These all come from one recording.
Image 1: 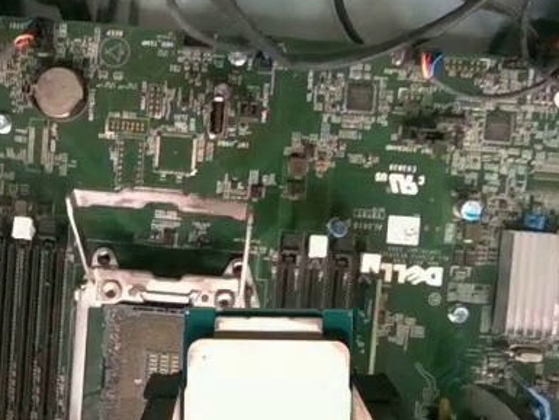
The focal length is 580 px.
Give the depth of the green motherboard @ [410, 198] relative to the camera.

Seen from the camera, the green motherboard @ [410, 198] lies at a depth of 24.4 cm.

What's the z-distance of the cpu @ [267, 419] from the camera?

The cpu @ [267, 419] has a depth from the camera of 14.7 cm.

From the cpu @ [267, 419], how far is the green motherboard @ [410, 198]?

The cpu @ [267, 419] and the green motherboard @ [410, 198] sit about 12.6 cm from each other.

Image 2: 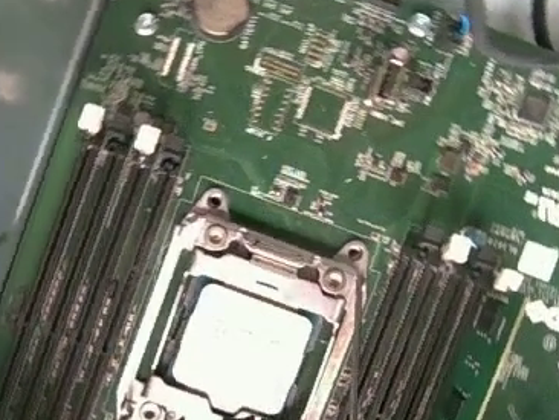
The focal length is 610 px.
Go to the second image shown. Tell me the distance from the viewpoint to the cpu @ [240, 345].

The camera sees the cpu @ [240, 345] at a depth of 22.1 cm.

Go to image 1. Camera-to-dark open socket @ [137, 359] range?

The camera's distance to the dark open socket @ [137, 359] comes out to 23.9 cm.

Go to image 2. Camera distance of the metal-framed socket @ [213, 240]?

The metal-framed socket @ [213, 240] is at a depth of 22.1 cm.

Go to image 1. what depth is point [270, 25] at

Point [270, 25] sits 24.6 cm from the camera.

